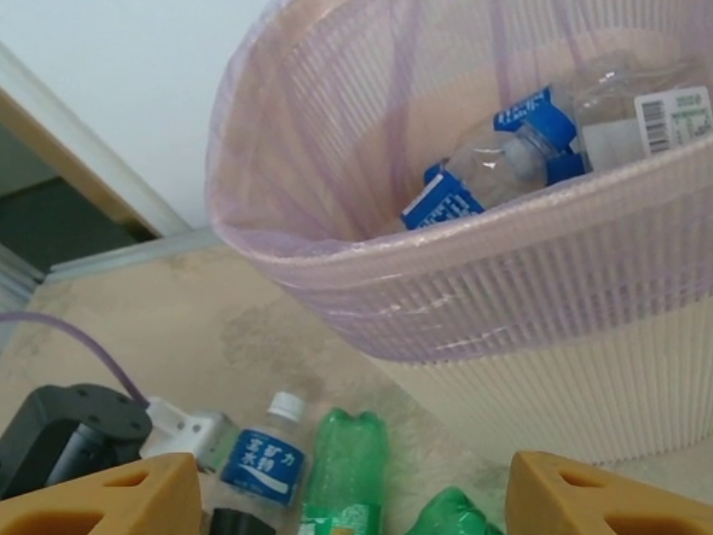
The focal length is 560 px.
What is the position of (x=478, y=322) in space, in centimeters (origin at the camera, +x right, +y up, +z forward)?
(4.8, -2.2, 22.3)

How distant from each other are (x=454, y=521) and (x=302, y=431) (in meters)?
0.197

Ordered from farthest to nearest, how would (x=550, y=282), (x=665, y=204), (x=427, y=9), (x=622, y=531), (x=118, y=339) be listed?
(x=118, y=339)
(x=427, y=9)
(x=550, y=282)
(x=665, y=204)
(x=622, y=531)

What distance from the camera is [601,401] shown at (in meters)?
0.302

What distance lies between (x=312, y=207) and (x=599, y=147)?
0.167 metres

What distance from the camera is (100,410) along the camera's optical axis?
322mm

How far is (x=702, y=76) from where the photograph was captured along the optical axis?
309mm

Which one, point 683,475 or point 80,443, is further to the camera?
point 683,475

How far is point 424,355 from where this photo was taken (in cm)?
25.7

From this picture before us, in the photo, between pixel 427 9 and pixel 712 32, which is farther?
pixel 427 9

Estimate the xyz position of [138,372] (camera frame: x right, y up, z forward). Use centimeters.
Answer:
(-26.9, -12.9, 68.4)

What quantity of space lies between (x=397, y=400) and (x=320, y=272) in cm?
32.4

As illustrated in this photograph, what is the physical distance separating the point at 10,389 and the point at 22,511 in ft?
2.819

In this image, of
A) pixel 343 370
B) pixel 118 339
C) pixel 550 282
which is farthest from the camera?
pixel 118 339

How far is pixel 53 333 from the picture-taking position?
82.2cm

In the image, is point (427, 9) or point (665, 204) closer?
point (665, 204)

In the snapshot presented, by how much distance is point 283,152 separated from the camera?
32.5 cm

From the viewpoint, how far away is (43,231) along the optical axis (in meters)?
2.934

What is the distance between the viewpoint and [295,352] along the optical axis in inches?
23.11

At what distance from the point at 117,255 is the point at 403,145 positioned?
2.002 ft

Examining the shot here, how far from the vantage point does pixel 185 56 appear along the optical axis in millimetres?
653

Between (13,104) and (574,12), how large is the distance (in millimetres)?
718

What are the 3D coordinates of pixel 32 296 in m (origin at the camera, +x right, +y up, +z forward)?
(-0.541, -0.049, 0.921)
